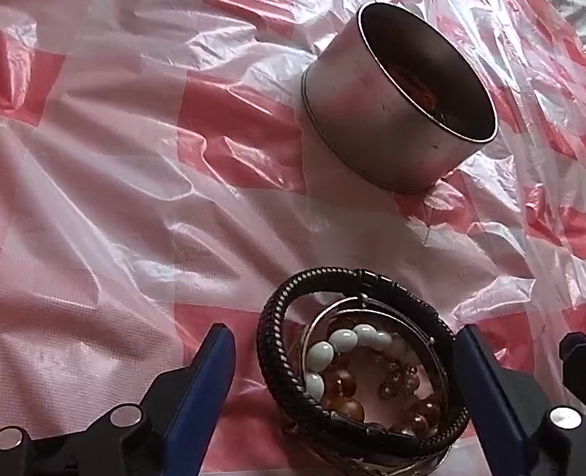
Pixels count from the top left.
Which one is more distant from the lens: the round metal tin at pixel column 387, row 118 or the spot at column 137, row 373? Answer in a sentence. Out of the round metal tin at pixel column 387, row 118 and the spot at column 137, row 373, the one further from the camera is the round metal tin at pixel column 387, row 118.
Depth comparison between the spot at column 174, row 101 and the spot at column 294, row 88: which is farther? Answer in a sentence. Between the spot at column 174, row 101 and the spot at column 294, row 88, the one lying at greater depth is the spot at column 294, row 88.
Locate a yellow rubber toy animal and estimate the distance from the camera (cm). No yellow rubber toy animal in view, so I can't say.
